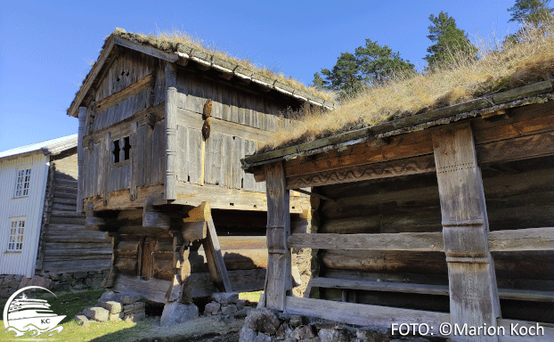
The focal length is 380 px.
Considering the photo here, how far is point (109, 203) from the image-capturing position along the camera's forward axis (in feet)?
34.6

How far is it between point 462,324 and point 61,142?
17689mm

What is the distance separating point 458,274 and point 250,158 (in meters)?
3.62

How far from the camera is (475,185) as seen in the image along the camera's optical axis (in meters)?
4.30

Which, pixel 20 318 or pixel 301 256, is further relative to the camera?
pixel 301 256

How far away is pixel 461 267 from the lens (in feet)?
14.1

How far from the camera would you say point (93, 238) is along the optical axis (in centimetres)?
1739

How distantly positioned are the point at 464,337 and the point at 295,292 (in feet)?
28.1

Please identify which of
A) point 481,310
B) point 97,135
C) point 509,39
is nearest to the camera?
point 481,310

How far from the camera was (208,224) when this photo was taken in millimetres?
9672

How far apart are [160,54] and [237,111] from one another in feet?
8.05

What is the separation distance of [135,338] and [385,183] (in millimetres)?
5986

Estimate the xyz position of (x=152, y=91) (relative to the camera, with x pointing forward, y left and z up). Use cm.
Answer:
(977, 318, 204)

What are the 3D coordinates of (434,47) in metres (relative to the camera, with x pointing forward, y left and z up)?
(22.27, -9.18, 7.20)

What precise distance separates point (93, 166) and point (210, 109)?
429 cm

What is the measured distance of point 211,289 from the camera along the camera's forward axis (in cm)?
1006

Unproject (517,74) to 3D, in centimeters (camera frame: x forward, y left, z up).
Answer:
(403, -253, 102)

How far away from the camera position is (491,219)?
572 centimetres

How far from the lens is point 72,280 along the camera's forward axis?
16.4 meters

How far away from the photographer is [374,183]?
23.7 ft

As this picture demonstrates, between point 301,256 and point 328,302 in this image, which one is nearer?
point 328,302

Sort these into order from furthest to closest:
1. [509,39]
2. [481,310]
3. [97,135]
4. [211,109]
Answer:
1. [97,135]
2. [211,109]
3. [509,39]
4. [481,310]
